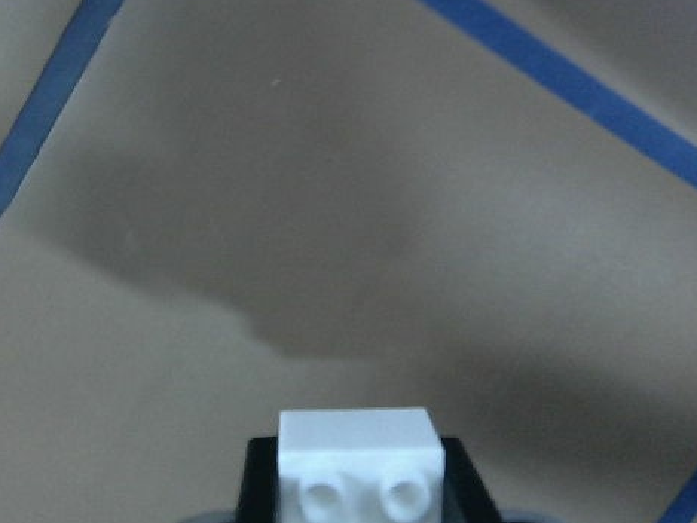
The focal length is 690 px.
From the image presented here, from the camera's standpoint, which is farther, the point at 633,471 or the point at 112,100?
the point at 633,471

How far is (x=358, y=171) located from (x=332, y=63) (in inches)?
1.29

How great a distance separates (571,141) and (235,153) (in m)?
0.101

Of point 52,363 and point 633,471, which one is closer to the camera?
point 52,363

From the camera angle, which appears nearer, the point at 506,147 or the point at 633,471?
the point at 506,147

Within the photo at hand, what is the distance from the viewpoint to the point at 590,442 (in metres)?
0.232

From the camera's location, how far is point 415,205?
21.0 cm

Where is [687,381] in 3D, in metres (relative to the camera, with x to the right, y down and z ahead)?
(0.108, 0.038, 0.230)

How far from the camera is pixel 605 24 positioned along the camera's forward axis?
0.201m

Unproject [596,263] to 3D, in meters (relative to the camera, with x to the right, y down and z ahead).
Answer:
(0.077, 0.001, 0.218)

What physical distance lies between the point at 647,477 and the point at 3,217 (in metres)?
0.222

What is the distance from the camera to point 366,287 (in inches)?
8.48

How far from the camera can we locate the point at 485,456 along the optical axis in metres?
0.231

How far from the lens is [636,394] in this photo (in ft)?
0.753

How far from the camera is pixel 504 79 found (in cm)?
20.3

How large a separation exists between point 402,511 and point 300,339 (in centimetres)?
8.7

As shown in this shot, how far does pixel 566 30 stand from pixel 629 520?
0.529 ft

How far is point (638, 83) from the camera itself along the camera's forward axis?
0.676 feet

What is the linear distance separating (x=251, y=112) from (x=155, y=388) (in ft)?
0.303

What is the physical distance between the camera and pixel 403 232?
21.2cm

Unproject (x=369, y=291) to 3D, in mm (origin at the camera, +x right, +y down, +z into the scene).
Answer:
(6, 9, 216)
